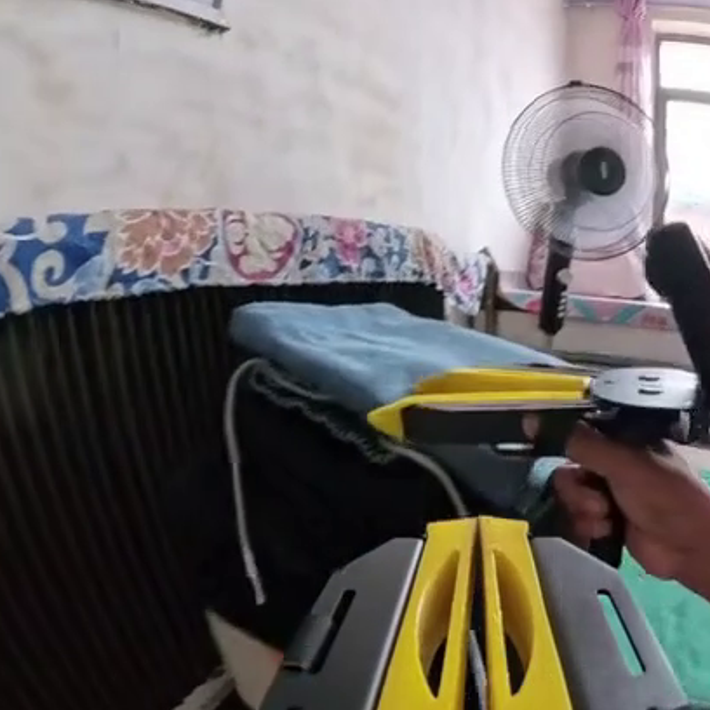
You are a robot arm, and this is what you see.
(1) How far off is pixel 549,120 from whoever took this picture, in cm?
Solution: About 135.1 cm.
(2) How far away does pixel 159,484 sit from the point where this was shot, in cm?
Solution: 70.5 cm or so.
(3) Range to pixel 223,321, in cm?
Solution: Maybe 81.7 cm.
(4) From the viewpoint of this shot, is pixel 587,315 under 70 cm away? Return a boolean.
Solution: false
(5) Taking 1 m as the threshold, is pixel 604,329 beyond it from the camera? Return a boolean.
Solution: true
